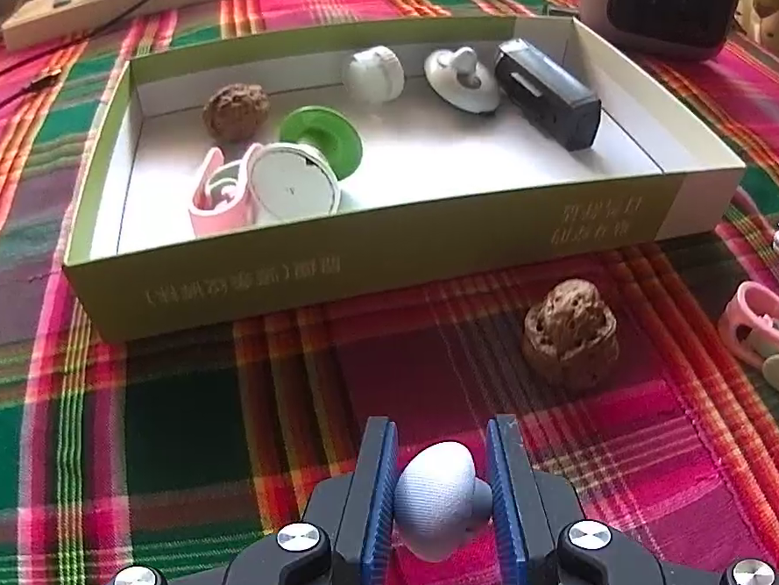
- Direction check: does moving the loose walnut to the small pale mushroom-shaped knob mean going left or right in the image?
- left
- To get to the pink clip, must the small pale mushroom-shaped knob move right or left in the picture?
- right
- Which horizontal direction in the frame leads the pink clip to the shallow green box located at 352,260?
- left
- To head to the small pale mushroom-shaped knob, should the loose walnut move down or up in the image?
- down
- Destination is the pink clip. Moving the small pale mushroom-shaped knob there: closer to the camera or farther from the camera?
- farther
